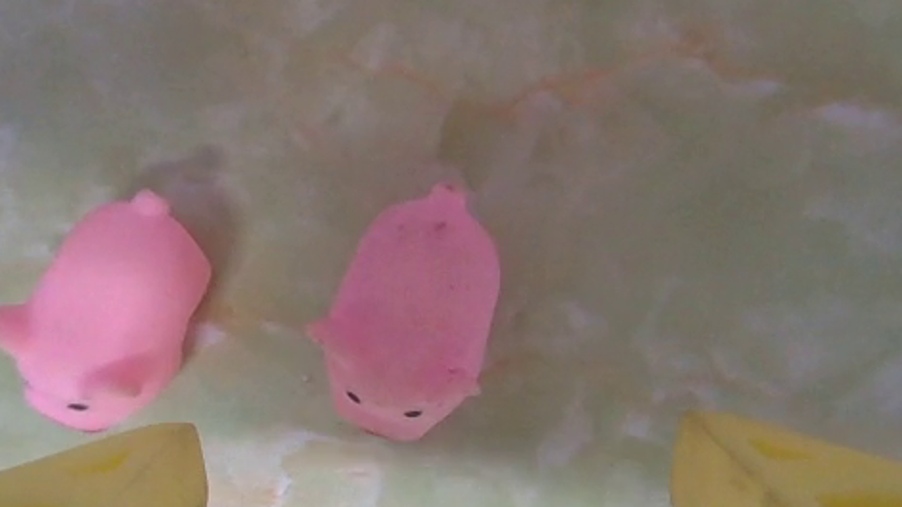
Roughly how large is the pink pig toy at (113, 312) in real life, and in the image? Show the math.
True size ≈ 4.2 cm
Endpoints: (26, 393), (193, 238)
Apparent size = sqrt((193 - 26)^2 + (393 - 238)^2) = 228 px
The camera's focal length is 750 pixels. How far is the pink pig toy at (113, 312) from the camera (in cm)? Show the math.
Distance from the camera = focal length * true size / apparent size = 750 * 4.2 / 228 = 13.8 cm
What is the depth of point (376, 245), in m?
0.141
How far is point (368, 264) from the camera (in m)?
0.140
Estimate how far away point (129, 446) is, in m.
0.082
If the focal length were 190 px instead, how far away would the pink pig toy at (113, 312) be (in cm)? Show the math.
Distance from the camera = focal length * true size / apparent size = 190 * 4.2 / 228 = 3.5 cm
